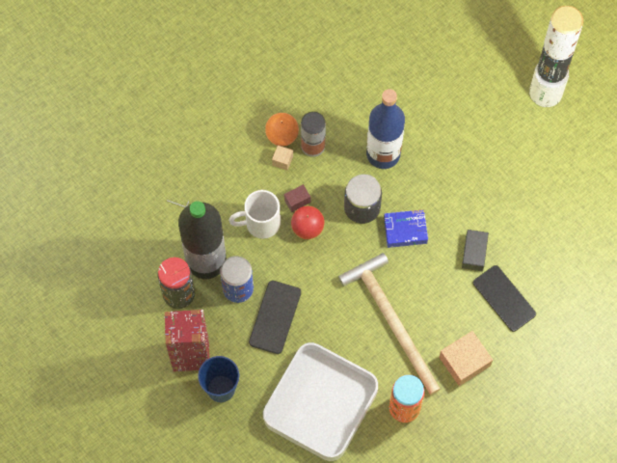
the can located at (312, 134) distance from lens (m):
3.65
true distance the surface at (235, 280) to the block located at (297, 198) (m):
0.27
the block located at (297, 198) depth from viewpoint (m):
3.69
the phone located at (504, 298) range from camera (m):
3.64
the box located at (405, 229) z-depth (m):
3.68
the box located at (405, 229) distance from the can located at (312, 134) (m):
0.29
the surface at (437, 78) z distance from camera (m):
3.83
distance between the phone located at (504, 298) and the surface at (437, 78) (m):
0.54
